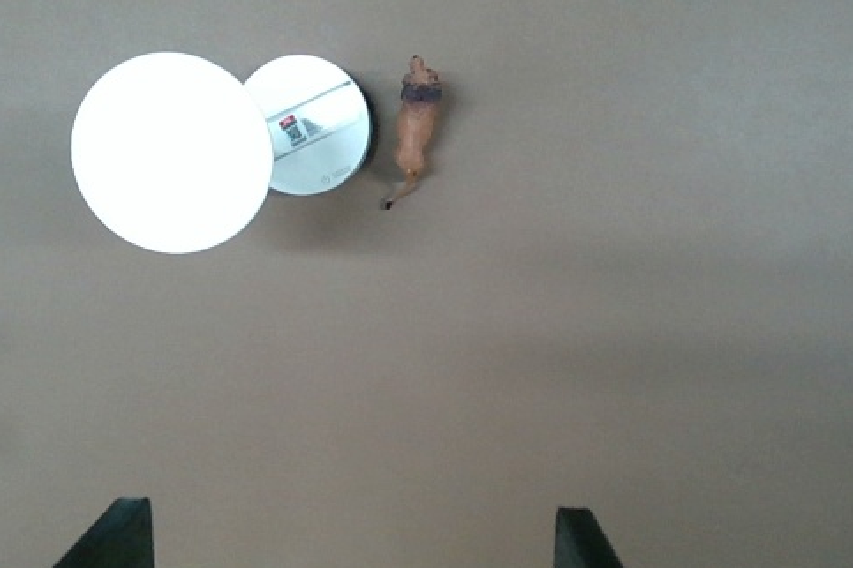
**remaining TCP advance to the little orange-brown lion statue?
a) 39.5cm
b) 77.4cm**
a

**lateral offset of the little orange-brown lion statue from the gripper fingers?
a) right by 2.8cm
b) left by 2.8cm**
a

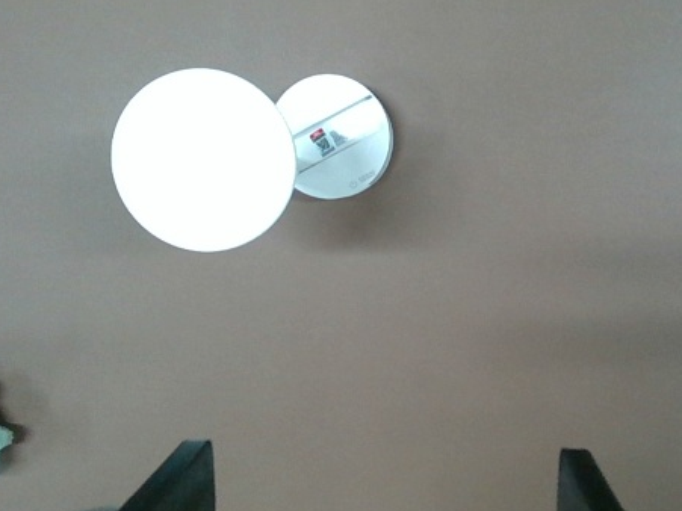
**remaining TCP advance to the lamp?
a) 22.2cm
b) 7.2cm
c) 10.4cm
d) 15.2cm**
a

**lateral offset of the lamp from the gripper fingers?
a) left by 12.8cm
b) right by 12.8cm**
a

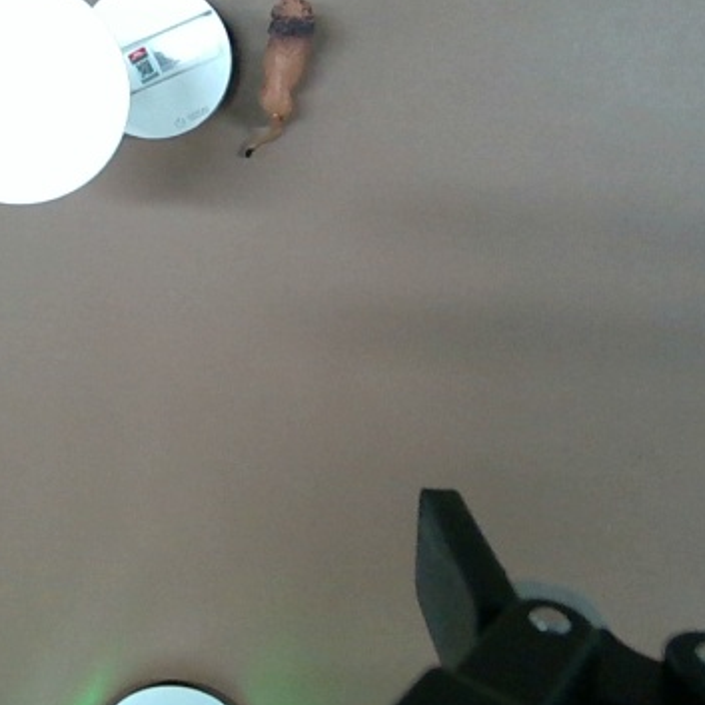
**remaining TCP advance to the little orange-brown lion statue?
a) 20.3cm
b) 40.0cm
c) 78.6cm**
b

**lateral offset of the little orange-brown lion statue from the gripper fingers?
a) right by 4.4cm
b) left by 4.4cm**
a

